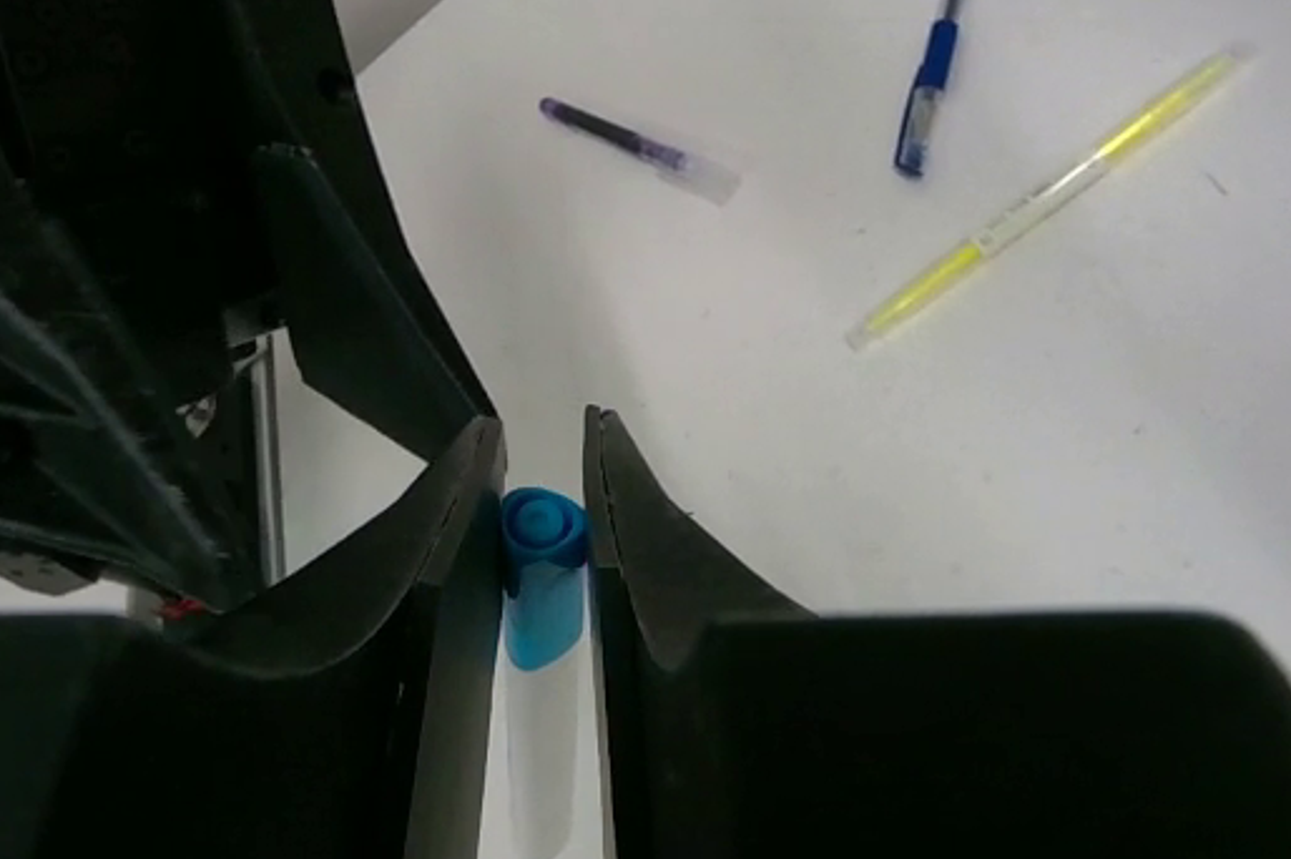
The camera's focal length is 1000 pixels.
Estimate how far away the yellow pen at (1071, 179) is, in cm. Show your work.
Real size ≈ 15.4 cm
Edge pixels: (849, 345), (1244, 51)
Size in the image = √((1244 − 849)² + (345 − 51)²) = 492 px
Distance = focal length × real size / size in the image = 1000 × 15.4 / 492 = 31.3 cm
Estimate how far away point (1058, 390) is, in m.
0.303
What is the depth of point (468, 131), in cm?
55.8
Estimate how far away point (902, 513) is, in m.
0.318
